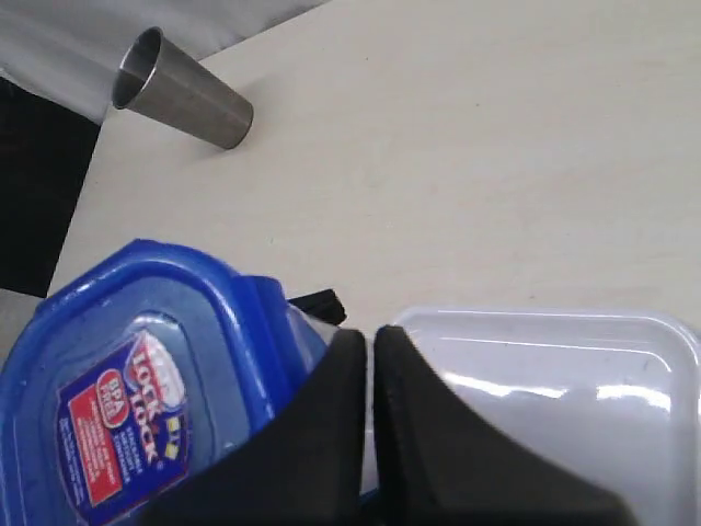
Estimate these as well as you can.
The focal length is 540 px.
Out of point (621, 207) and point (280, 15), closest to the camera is point (621, 207).
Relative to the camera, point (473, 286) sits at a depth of 350 mm.
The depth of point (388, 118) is 447 mm.
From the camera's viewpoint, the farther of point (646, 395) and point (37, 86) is point (37, 86).
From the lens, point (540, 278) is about 325 mm away.
